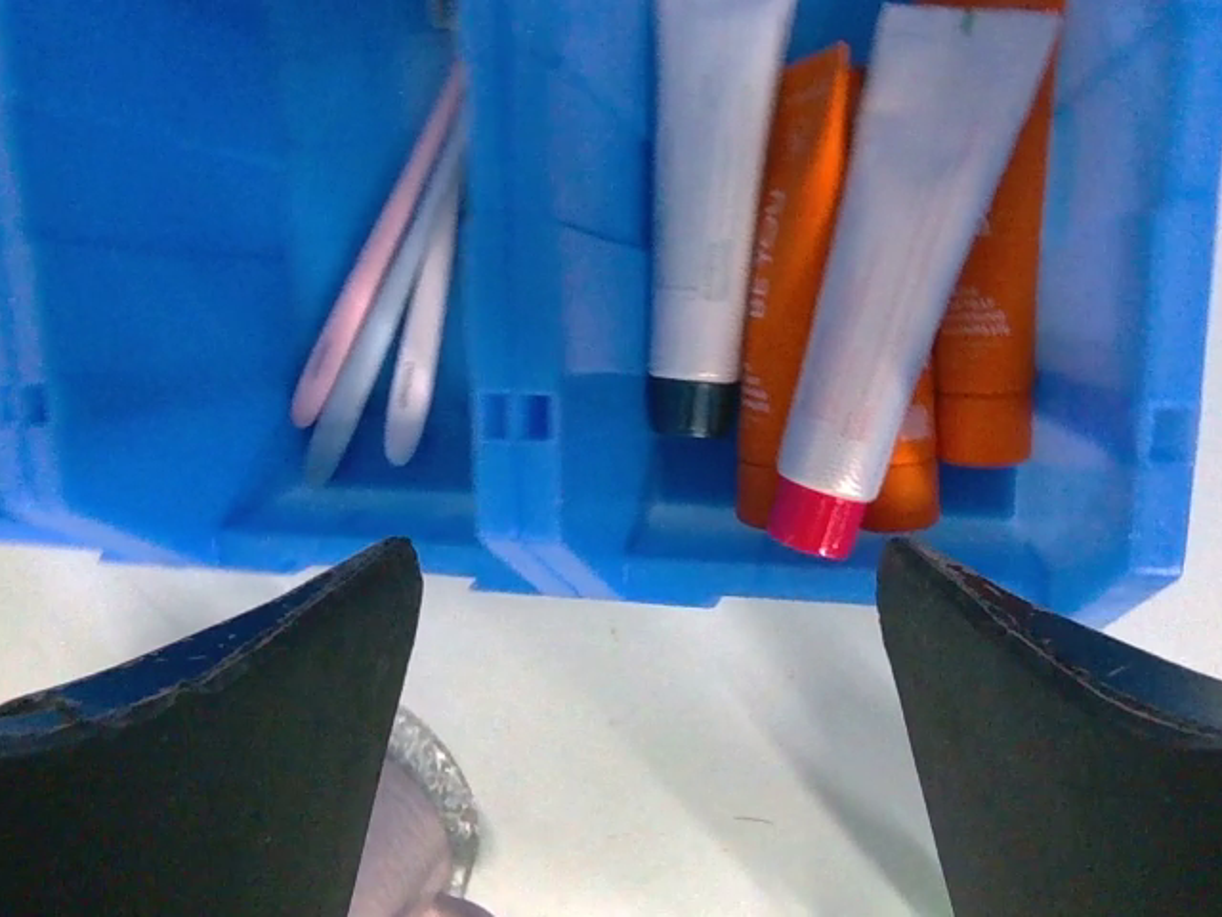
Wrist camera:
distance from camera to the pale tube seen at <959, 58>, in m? Close to 0.230 meters.
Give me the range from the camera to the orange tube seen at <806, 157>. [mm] The depth is 250 millimeters.
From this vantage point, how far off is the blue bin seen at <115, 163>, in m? 0.248 meters, roughly.
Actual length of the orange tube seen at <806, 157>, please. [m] Approximately 0.146 meters.
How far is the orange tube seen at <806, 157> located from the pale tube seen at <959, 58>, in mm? My estimate is 49 millimeters.
